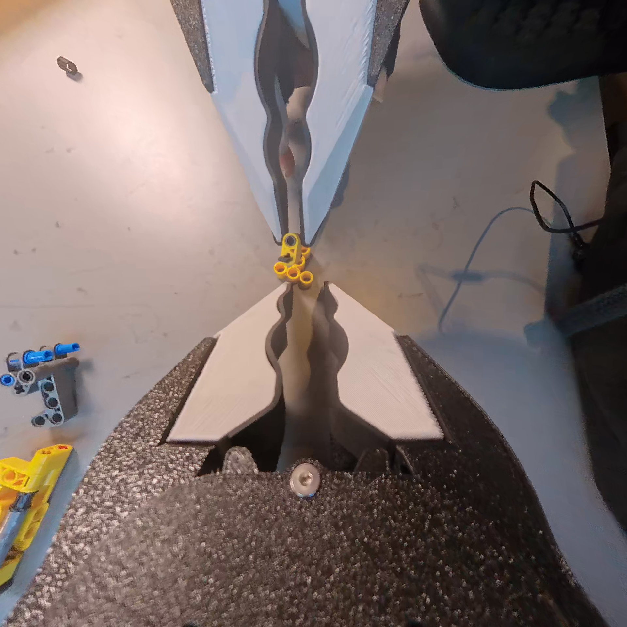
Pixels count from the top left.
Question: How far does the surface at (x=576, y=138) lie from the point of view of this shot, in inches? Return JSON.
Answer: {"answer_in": 7.2}

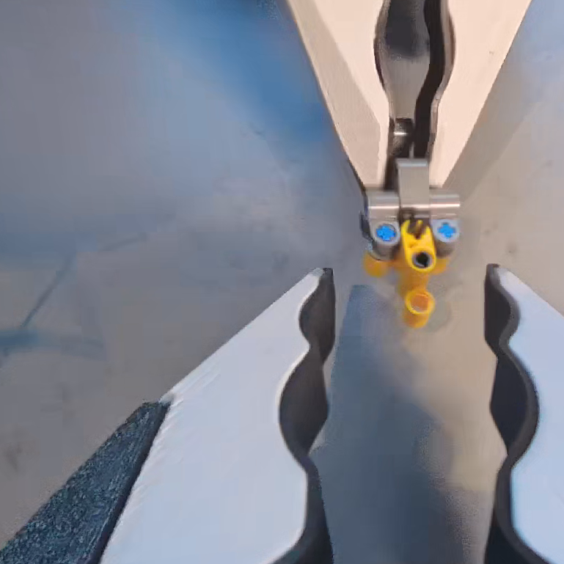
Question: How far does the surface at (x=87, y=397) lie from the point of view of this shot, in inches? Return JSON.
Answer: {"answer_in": 7.5}

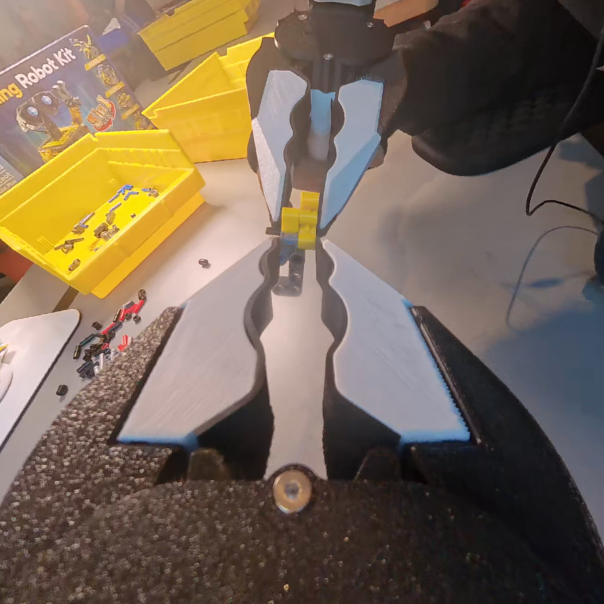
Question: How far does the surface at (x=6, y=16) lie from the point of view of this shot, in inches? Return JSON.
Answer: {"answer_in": 19.4}

